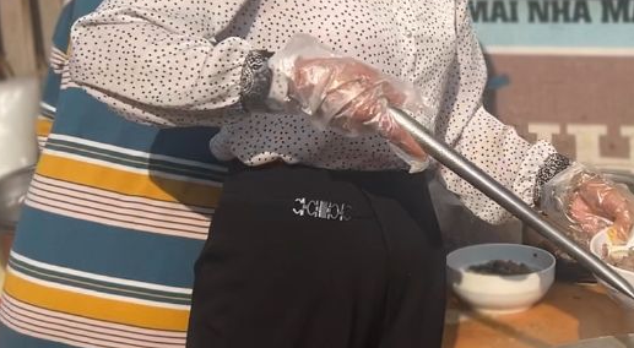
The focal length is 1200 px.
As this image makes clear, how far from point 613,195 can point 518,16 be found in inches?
52.9

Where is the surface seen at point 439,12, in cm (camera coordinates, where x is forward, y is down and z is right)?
(217, -30, 22)

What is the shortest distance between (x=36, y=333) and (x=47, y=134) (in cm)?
46

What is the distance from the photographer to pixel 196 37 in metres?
1.90

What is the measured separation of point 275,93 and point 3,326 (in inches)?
40.1

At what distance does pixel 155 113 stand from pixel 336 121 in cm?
30

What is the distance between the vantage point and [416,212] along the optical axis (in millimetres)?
2166

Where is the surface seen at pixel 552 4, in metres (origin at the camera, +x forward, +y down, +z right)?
(3.52, -0.51, 0.71)

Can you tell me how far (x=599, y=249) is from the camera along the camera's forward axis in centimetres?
235

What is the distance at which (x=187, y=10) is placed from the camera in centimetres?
192

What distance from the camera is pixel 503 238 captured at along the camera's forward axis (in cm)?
296

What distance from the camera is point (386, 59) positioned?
2.04m

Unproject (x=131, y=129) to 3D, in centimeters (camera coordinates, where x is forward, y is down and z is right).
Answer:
(235, -9, -35)

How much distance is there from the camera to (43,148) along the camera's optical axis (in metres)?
2.55

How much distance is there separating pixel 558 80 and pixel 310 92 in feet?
6.12

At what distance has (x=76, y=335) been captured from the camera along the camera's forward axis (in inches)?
96.2

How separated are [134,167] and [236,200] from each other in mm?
400

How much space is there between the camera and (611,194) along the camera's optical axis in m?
2.35

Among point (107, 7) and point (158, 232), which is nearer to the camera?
point (107, 7)

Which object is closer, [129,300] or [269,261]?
[269,261]
